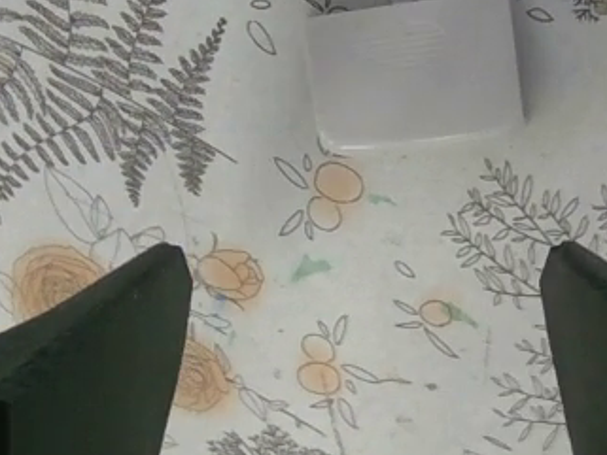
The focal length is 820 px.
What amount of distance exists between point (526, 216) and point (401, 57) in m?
0.050

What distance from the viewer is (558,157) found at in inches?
7.35

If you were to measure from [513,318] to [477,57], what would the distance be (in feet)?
0.230

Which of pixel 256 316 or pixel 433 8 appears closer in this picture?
pixel 433 8

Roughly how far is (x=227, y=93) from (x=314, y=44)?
0.098 feet

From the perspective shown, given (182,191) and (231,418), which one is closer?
(182,191)

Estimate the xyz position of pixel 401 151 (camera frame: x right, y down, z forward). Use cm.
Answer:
(2.4, -1.9, 19.9)

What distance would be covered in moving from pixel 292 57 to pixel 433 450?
117 millimetres

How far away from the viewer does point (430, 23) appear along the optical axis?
0.179 meters

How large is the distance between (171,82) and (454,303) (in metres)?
0.093

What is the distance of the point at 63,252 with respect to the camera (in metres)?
0.247

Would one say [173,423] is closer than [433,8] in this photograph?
No

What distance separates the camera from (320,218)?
0.214m

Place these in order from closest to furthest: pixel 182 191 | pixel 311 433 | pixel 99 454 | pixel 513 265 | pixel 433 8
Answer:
pixel 99 454 → pixel 433 8 → pixel 513 265 → pixel 182 191 → pixel 311 433

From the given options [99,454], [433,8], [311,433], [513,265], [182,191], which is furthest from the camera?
[311,433]

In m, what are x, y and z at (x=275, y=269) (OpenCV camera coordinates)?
(-0.007, 0.011, 0.226)

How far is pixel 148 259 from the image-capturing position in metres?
0.136

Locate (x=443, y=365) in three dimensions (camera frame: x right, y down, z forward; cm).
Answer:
(3.8, 3.7, 22.1)

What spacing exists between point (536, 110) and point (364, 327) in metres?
0.077

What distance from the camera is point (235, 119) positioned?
8.27 inches

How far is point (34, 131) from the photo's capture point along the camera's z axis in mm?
232

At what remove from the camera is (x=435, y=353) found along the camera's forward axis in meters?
0.220

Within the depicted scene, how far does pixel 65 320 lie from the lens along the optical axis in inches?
4.27
